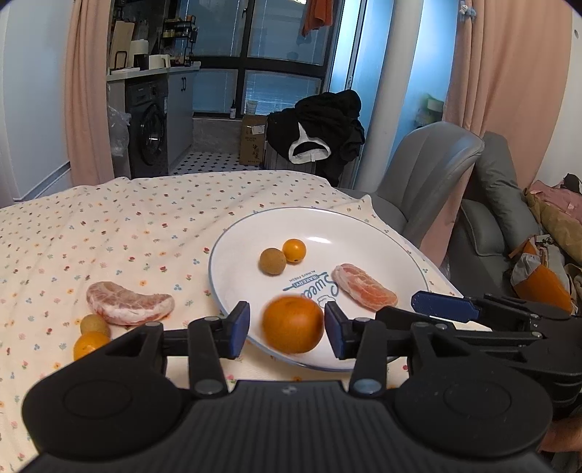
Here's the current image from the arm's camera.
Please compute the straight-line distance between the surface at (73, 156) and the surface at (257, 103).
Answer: 1.98 m
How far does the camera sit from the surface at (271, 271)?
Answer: 0.26 m
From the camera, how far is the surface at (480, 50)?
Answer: 0.64 m
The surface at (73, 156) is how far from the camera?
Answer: 0.82 m
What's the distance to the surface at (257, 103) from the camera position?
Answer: 2.41 m
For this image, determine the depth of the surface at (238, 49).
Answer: 2.08 m
